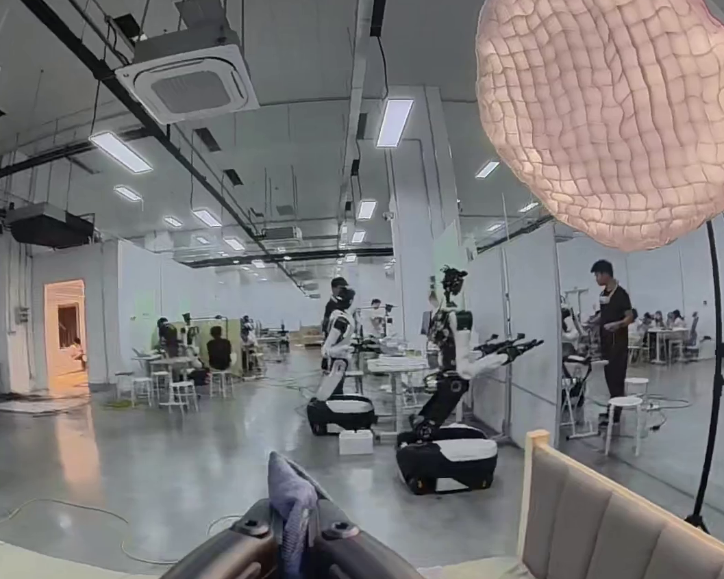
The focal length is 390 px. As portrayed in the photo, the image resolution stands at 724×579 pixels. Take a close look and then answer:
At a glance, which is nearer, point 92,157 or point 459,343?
point 459,343

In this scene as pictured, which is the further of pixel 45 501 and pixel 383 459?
pixel 383 459

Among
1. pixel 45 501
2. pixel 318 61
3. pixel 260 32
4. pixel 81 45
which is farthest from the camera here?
pixel 318 61

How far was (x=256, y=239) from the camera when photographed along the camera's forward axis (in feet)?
25.375

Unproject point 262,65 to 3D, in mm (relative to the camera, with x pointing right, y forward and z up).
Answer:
(-1406, 5354, 3553)

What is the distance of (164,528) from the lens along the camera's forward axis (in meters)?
1.810

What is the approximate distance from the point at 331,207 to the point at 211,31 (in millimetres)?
6018

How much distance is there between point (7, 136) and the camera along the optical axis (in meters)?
4.897

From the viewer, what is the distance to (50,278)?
5986 millimetres

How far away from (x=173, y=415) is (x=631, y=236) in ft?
17.994

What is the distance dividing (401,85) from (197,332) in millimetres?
5663

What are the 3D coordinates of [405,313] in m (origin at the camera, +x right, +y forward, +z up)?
(0.688, 6.160, -0.366)

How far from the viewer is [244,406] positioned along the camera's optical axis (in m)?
5.412

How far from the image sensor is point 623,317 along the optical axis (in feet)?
11.106

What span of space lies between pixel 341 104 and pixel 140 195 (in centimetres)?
444.7

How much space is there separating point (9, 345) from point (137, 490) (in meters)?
5.905

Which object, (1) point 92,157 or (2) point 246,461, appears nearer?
(2) point 246,461

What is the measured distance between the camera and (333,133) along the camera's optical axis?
755.4cm

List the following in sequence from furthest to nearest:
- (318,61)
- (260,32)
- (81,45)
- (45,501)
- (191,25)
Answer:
(318,61), (260,32), (191,25), (81,45), (45,501)

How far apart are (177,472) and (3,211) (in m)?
6.492

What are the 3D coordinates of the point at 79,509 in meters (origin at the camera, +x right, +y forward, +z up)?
(-1.872, 1.837, -1.465)

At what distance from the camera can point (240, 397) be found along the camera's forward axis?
5989mm

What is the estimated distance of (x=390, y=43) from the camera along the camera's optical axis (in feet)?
16.966
